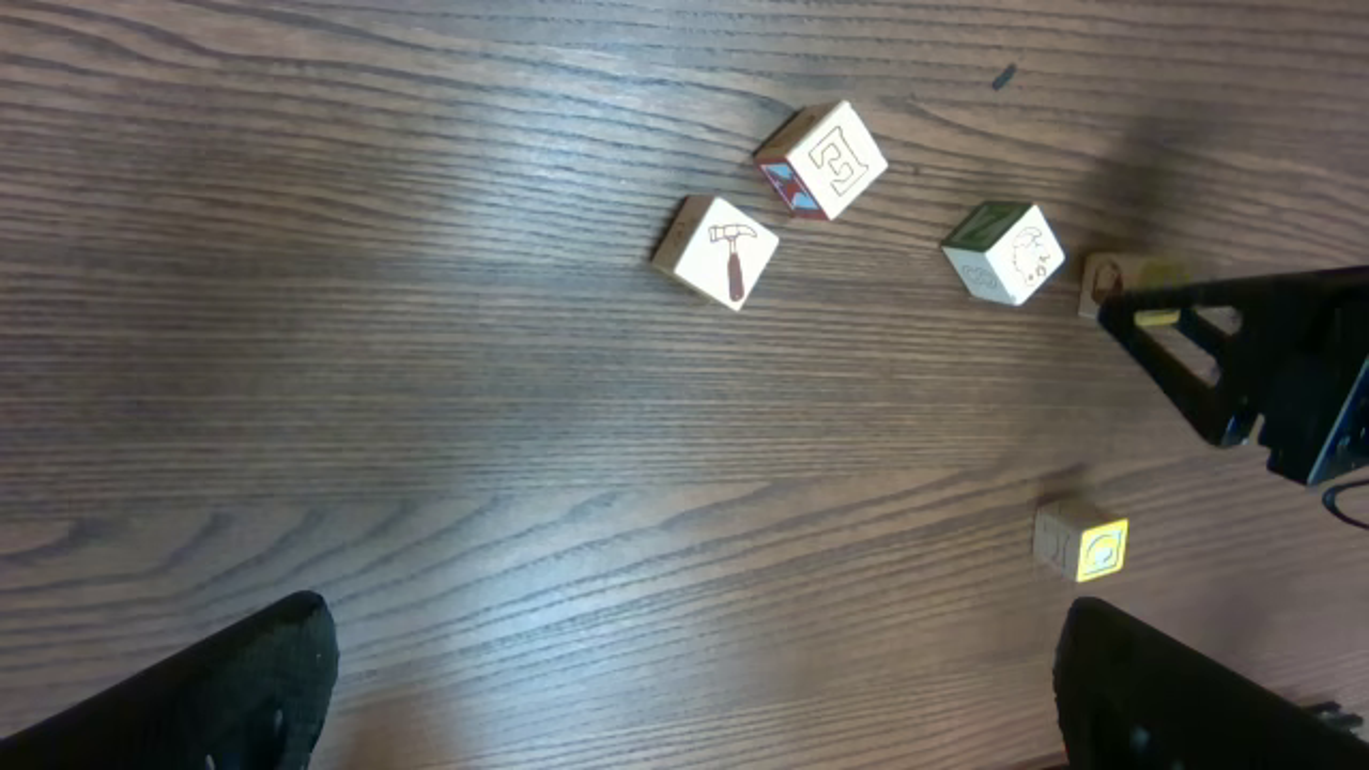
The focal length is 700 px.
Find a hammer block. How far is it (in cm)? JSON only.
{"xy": [715, 249], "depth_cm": 24.0}
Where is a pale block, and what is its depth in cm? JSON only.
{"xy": [1006, 253], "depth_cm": 27.8}
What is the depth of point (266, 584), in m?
0.25
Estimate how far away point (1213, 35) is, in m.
0.32
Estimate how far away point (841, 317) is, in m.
0.30
